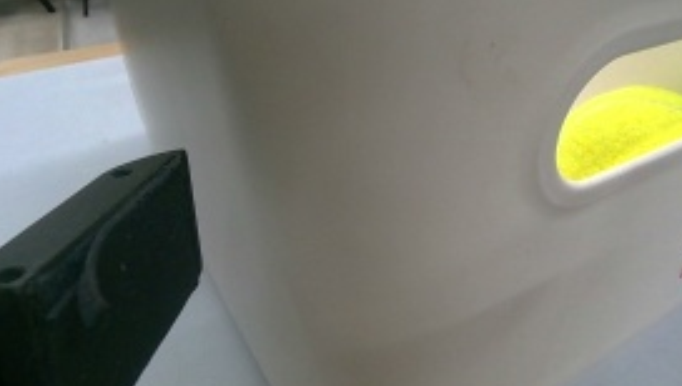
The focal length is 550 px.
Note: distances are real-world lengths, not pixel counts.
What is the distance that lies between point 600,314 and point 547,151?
79 mm

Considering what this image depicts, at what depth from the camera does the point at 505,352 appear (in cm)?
13.8

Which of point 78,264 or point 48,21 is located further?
point 48,21

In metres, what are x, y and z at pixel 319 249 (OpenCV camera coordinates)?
(-0.004, 0.010, 0.103)

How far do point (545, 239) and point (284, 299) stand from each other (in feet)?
0.189

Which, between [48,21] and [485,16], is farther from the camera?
[48,21]

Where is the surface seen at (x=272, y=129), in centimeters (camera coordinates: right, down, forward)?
(-1.1, -1.1, 9.2)

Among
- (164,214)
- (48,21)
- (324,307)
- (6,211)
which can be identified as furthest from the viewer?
(48,21)

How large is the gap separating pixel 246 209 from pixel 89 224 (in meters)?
0.027

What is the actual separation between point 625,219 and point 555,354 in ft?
0.162

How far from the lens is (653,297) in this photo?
16.6 centimetres

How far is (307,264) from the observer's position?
0.353 feet

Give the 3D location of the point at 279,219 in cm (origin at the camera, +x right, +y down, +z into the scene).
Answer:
(-1.1, 0.5, 10.4)

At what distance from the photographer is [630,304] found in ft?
0.526

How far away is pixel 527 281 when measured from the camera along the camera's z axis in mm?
123

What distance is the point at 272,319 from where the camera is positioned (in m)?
0.125

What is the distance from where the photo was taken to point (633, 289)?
0.155 metres

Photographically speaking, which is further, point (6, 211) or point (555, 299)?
point (6, 211)

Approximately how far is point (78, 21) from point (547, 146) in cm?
279.8

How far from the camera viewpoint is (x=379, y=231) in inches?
3.85

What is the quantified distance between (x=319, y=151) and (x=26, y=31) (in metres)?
2.783

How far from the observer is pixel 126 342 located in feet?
0.254

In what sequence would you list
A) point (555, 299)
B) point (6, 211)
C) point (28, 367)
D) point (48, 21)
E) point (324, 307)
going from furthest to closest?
1. point (48, 21)
2. point (6, 211)
3. point (555, 299)
4. point (324, 307)
5. point (28, 367)
